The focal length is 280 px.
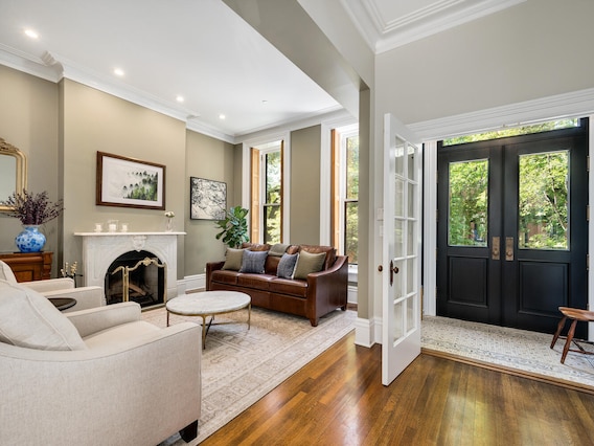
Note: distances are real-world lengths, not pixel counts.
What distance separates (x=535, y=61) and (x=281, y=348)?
340cm

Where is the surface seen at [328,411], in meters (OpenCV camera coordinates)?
(0.22, 1.26, 1.85)

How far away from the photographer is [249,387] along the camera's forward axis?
2.14 m

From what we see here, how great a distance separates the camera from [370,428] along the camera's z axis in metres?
1.68

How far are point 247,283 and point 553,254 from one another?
12.7ft

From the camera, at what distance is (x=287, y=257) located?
14.0 feet

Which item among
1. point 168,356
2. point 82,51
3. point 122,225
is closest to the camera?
point 168,356

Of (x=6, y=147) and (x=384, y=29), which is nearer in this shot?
(x=384, y=29)

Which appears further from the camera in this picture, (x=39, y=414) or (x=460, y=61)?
(x=460, y=61)

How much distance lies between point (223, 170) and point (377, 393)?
17.0ft

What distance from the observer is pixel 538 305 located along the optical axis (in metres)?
3.10

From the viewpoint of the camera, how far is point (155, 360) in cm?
142

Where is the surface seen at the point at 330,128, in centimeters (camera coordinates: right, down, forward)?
(61, -167, 488)

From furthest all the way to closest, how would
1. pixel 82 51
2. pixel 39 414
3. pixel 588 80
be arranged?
pixel 82 51, pixel 588 80, pixel 39 414

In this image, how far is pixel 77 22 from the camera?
9.58ft

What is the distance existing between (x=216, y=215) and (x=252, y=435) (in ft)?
15.5

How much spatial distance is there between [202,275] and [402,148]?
4.67m

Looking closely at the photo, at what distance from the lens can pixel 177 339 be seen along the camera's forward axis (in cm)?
153

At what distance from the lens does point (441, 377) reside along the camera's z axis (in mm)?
2235

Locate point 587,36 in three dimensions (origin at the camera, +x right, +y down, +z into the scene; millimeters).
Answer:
(2208, -1419, 2006)

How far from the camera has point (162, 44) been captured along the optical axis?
126 inches

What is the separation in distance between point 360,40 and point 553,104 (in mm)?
1746

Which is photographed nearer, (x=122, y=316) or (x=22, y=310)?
(x=22, y=310)
